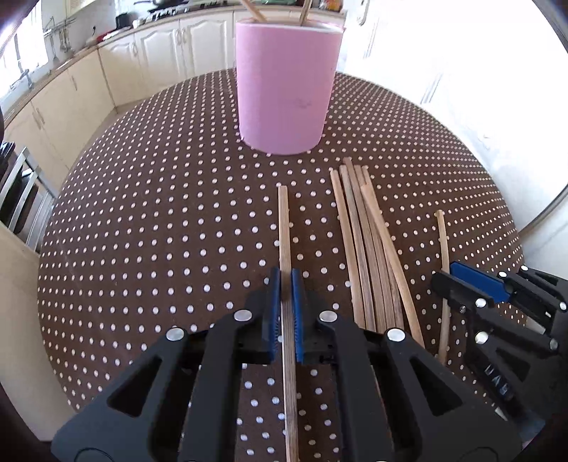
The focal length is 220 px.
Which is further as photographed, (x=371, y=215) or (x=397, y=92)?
(x=397, y=92)

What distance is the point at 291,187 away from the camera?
5.66 inches

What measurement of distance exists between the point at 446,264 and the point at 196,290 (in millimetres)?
155

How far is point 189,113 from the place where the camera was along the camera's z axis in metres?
0.214

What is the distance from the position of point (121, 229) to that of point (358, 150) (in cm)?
18.7

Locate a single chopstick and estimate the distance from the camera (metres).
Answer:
(284,220), 0.126 metres

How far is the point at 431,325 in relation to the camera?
0.331 feet

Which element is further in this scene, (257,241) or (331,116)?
(331,116)

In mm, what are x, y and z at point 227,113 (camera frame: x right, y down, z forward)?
(-64, -118, 215)

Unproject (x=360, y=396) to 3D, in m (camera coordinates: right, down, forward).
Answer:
(0.018, 0.043, 0.039)

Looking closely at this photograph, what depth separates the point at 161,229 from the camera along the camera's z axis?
0.389 feet

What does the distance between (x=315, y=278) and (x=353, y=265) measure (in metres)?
0.023

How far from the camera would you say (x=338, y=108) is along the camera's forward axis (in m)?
0.208

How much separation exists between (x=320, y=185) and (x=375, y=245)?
2.13 inches

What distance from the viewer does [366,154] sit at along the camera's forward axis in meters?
0.168

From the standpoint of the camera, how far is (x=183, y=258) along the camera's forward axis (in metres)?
0.111

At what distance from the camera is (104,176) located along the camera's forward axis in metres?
0.137

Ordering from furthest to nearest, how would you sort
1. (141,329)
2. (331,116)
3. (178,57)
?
(178,57) → (331,116) → (141,329)

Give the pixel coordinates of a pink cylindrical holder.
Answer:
(285, 89)

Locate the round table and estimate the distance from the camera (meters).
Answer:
(141, 213), 0.123 meters
